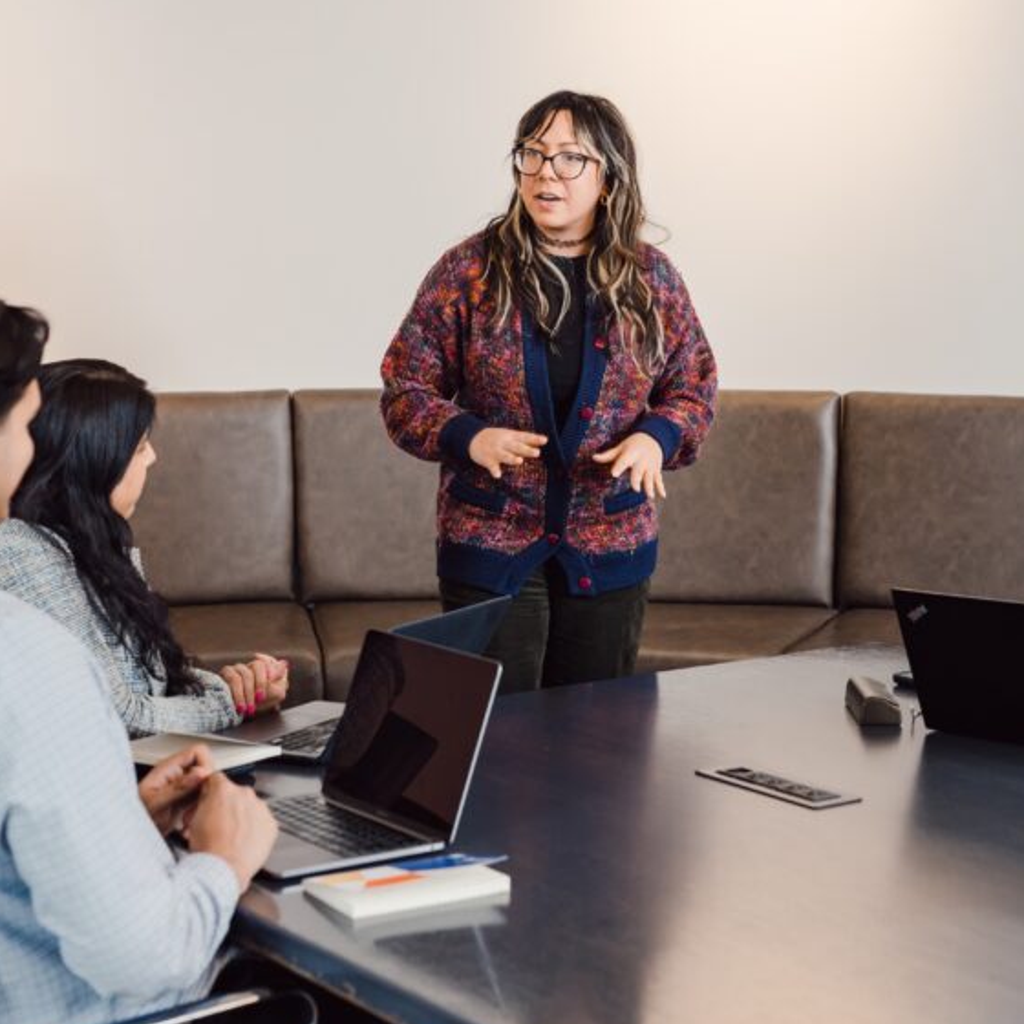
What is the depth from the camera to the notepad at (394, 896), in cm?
184.3
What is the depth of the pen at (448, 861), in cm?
194.5
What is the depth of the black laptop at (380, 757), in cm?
210.0
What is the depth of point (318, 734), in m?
2.510
